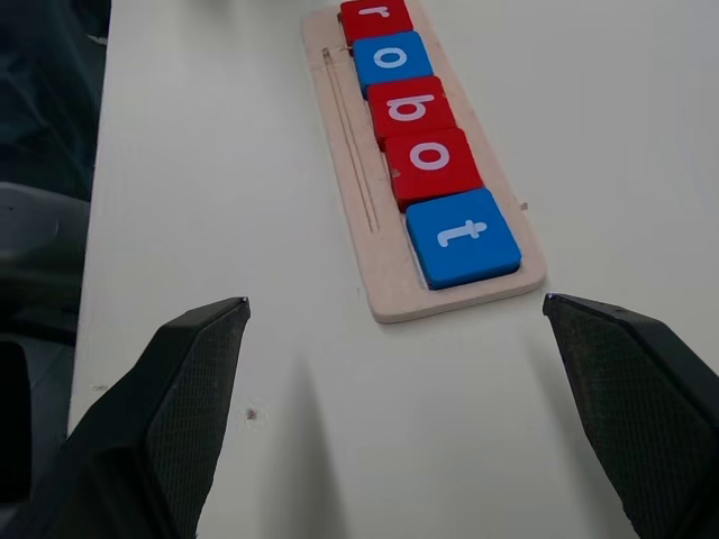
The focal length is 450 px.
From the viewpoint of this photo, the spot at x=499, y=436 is 4.6 in away.
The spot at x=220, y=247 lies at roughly 6.2 in from the camera.
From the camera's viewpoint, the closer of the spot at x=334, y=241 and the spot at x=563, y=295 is the spot at x=563, y=295.
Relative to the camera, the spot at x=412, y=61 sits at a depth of 7.0 in.
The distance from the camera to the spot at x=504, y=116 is 6.9 in.
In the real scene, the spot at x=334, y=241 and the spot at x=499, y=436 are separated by 3.1 in, point to point.
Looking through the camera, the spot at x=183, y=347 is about 2.7 in away.
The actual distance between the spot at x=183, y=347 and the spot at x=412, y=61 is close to 6.1 in.
